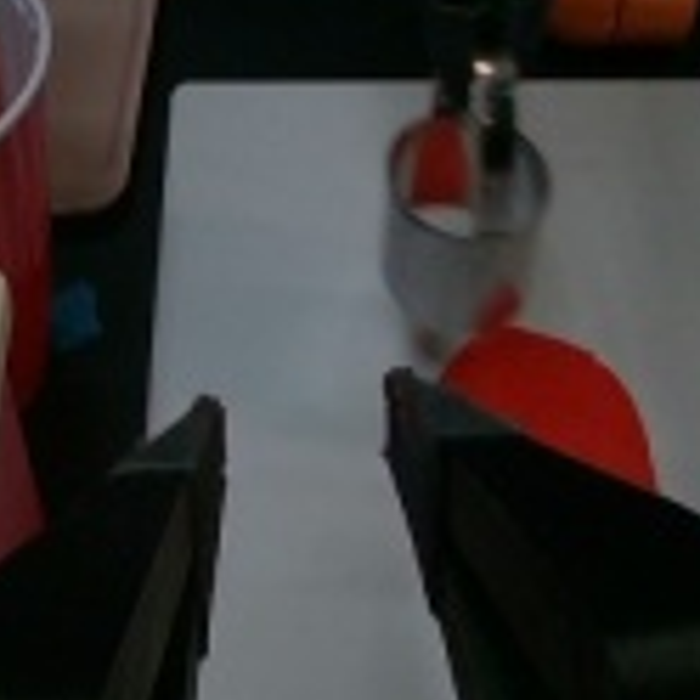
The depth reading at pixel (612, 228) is 15.0 in.
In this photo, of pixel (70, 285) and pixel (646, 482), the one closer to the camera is pixel (646, 482).
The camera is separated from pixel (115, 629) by 3.2 in.
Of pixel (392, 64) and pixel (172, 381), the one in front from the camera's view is pixel (172, 381).
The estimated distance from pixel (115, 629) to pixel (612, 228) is 13.2 in.
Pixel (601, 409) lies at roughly 12.0 in from the camera.
